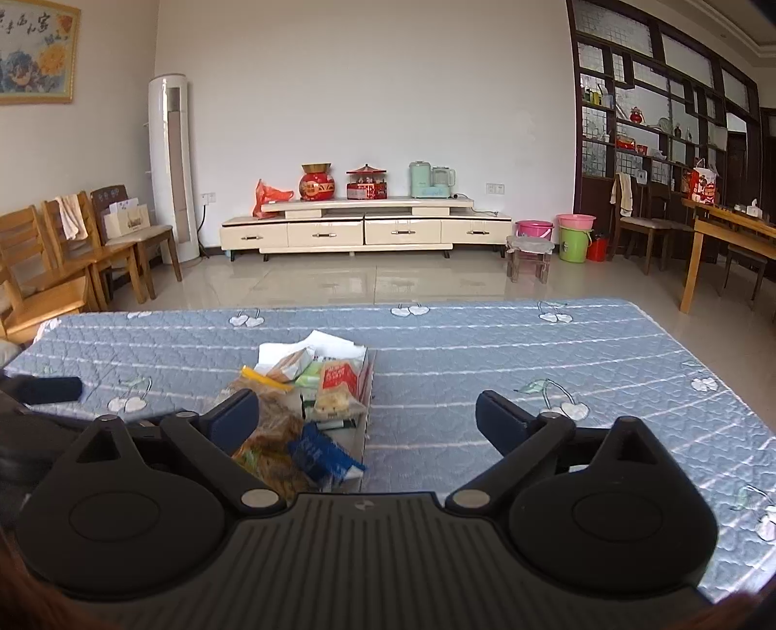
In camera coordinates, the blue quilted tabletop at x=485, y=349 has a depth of 48 centimeters.
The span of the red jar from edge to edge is 26 centimeters.
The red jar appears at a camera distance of 251 centimeters.
